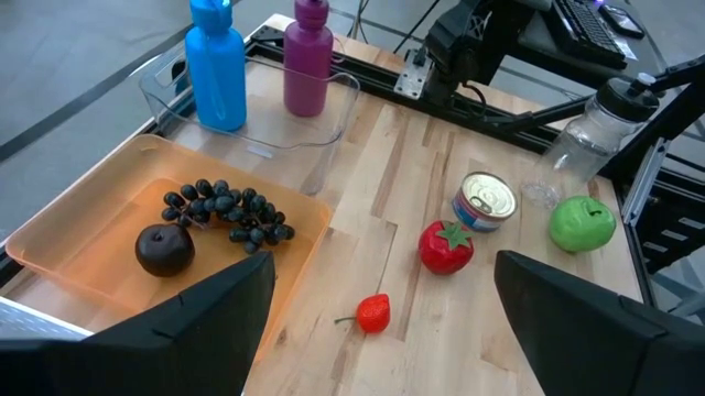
### Would the dark purple round fruit at column 165, row 251 need to be nudged right or left to be horizontally centred in the image?
Right.

### Toward the small red fruit at column 446, row 249: must the dark purple round fruit at column 165, row 251 shift left or right in the frame?
Right.

